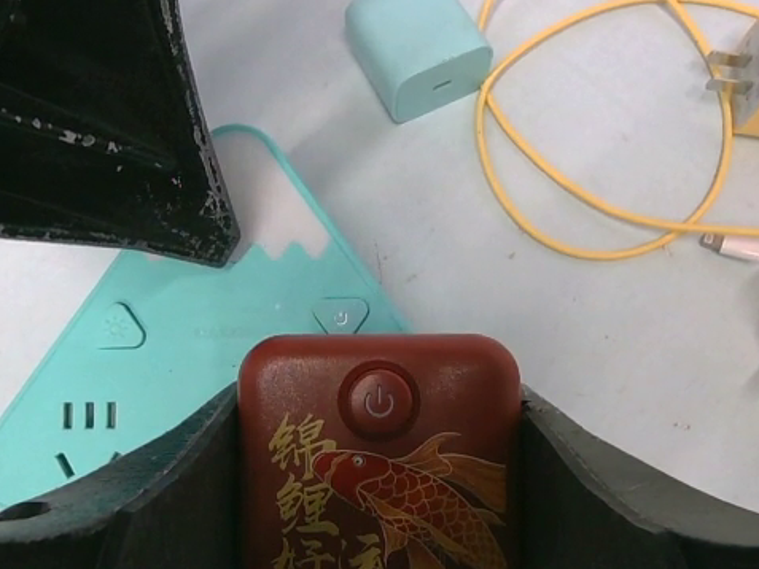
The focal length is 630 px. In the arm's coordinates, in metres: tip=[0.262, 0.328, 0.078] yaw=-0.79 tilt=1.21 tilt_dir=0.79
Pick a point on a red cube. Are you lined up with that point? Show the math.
Red cube: at (379, 468)
Spot straight below the gripper: (380, 399)
Gap right in the image ≈ 0.001 m
Gap up in the image ≈ -0.018 m
Image right, in the arm's axes = (cos(yaw), sin(yaw)) = (cos(-0.79), sin(-0.79)) = (0.704, -0.710)
Image up, in the arm's axes = (-sin(yaw), cos(yaw)) = (0.710, 0.704)
Move = gap right * image right + gap up * image up = 0.001 * (0.704, -0.710) + (-0.018) * (0.710, 0.704) = (-0.012, -0.013) m
Target = tip + move = (0.262, 0.328) + (-0.012, -0.013) = (0.250, 0.315) m
Length of the move = sqrt((-0.012)^2 + (-0.013)^2) = 0.018 m
Lined up (within 0.02 m)? 0.018 < 0.02, so yes
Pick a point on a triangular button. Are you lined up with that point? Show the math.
Triangular button: at (339, 312)
Spot straight below the gripper: (380, 399)
Gap right in the image ≈ -0.012 m
Gap up in the image ≈ 0.032 m
Image right, in the arm's axes = (cos(yaw), sin(yaw)) = (cos(-0.79), sin(-0.79)) = (0.704, -0.710)
Image up, in the arm's axes = (-sin(yaw), cos(yaw)) = (0.710, 0.704)
Move = gap right * image right + gap up * image up = -0.012 * (0.704, -0.710) + 0.032 * (0.710, 0.704) = (0.014, 0.031) m
Target = tip + move = (0.262, 0.328) + (0.014, 0.031) = (0.276, 0.359) m
Length of the move = sqrt(0.014^2 + 0.031^2) = 0.034 m
Lined up (within 0.02 m)? 0.034 >= 0.02, so no
